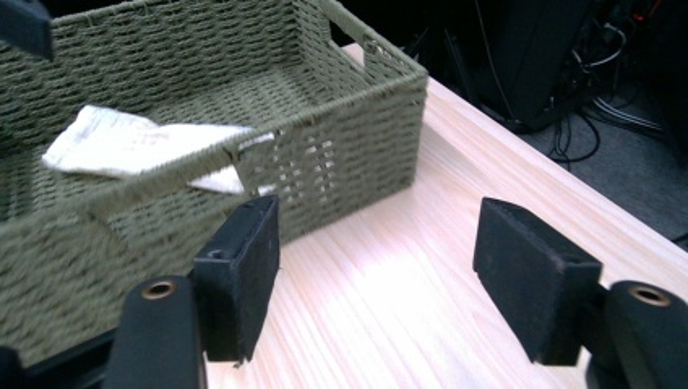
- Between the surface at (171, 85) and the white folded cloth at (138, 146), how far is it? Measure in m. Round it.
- 0.11 m.
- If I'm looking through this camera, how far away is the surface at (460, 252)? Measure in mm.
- 295 mm.
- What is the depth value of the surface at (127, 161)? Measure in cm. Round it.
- 34 cm.
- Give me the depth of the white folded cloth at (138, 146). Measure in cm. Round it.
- 35 cm.
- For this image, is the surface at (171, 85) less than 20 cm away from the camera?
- Nope.
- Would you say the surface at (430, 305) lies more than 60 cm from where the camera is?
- Nope.
